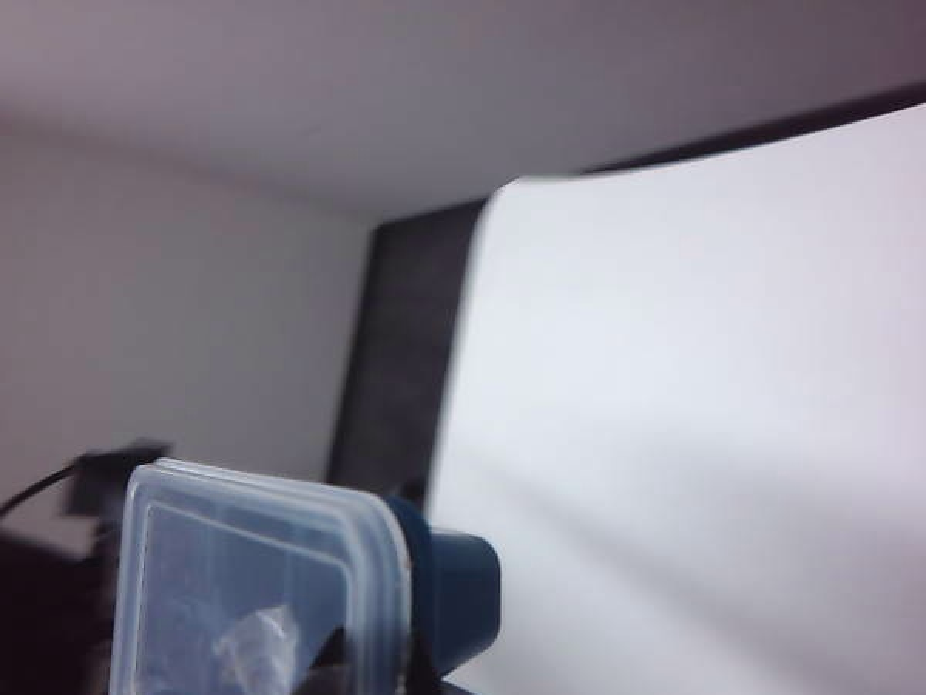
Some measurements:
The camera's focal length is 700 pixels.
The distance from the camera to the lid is 14.0 centimeters.
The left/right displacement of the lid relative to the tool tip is 3.1 centimeters to the left.
